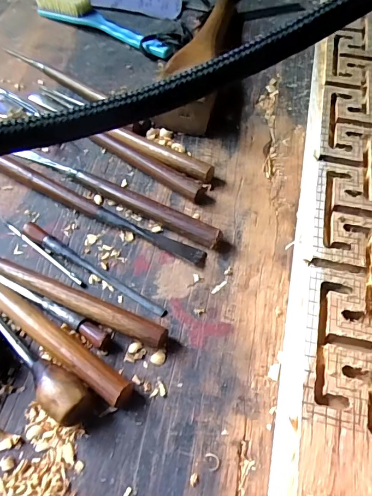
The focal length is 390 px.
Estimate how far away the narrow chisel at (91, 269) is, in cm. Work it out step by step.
Edge pixels: (24, 226), (164, 317)
Actual size ≈ 14.4 cm
Size in the image = √((164 - 24)² + (317 - 226)²) = 167 px
Depth = focal length × actual size / size in the image = 390 × 14.4 / 167 = 33.6 cm
